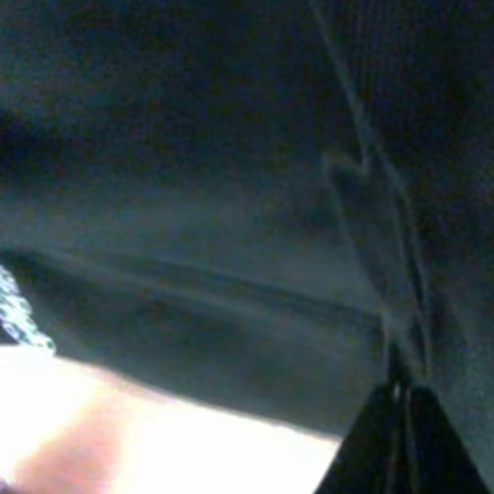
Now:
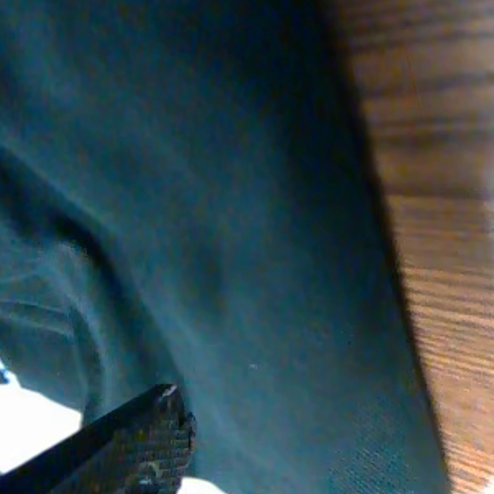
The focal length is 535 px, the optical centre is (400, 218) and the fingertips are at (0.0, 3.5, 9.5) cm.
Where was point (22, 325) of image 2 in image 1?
[109, 284]
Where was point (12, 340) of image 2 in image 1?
[77, 299]
